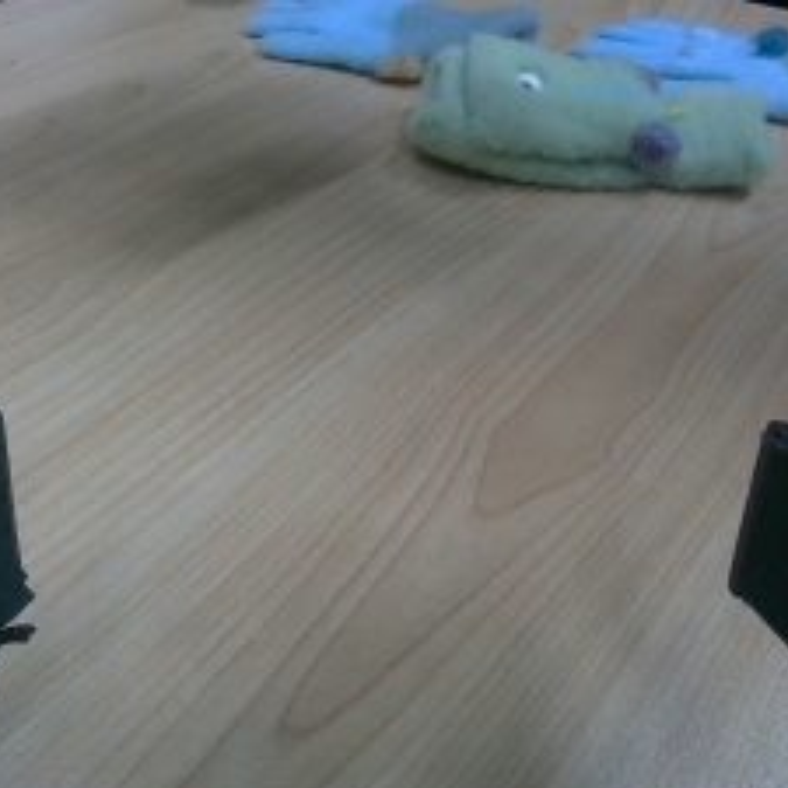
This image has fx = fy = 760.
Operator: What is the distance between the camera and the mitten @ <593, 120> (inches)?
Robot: 9.4 in
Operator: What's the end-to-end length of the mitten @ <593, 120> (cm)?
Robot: 11.4 cm
